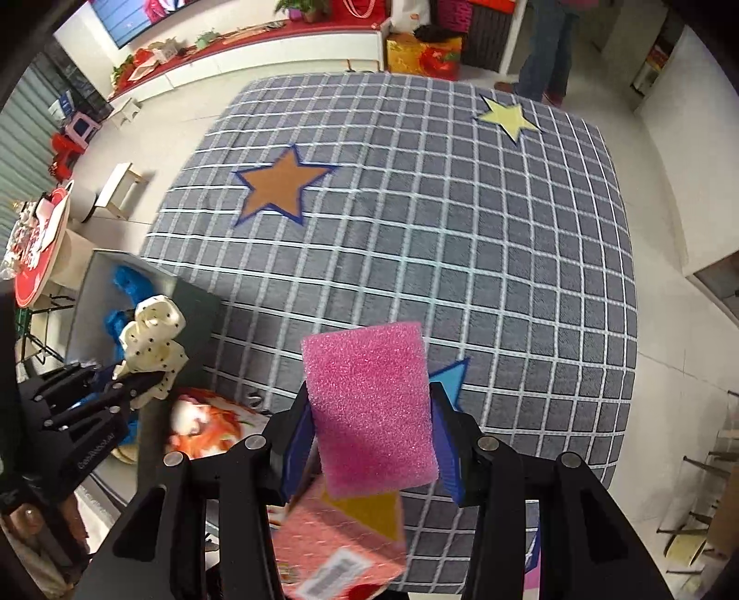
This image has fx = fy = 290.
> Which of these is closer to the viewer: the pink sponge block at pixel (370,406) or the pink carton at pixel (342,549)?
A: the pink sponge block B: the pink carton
A
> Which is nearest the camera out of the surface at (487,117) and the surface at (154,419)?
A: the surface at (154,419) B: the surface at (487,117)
A
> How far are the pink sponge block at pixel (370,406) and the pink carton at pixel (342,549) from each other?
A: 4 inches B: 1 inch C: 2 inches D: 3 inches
A
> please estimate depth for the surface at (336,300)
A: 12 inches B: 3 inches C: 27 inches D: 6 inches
A
